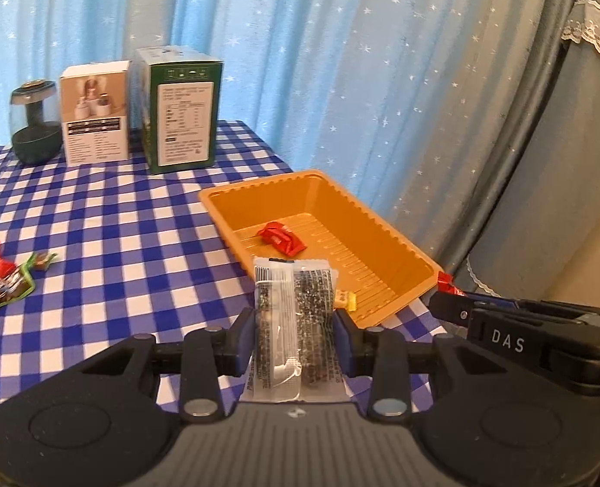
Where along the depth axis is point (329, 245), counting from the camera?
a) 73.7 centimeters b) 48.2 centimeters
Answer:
b) 48.2 centimeters
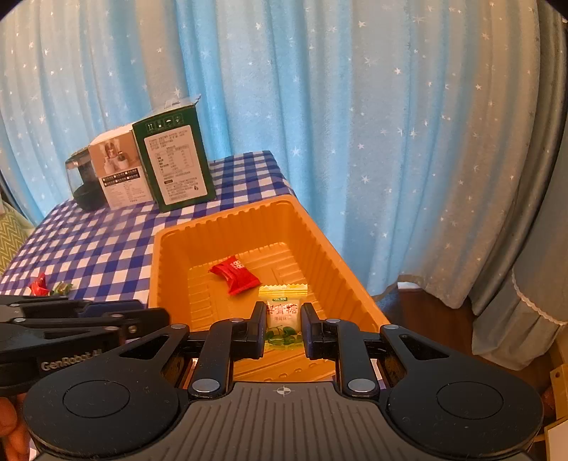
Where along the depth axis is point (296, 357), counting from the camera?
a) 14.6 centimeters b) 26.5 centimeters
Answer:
b) 26.5 centimeters
